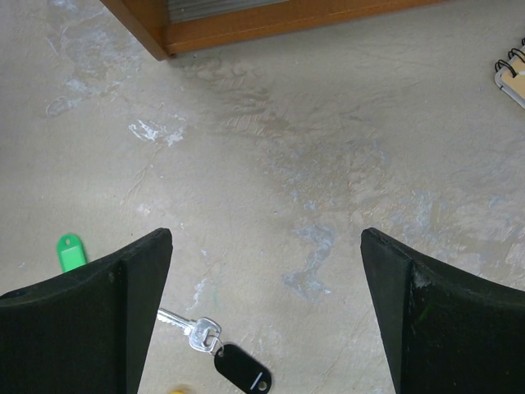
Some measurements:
If I stand where the camera is, which way do I move my hand to go from the black tag at <240, 368> to the green tag at <71, 252>, left or right?
=> Left
Viewing this image upside down (turned, not mirrored), which side of the green tag at <71, 252> is the black tag at <240, 368> on, right or left?
=> Left
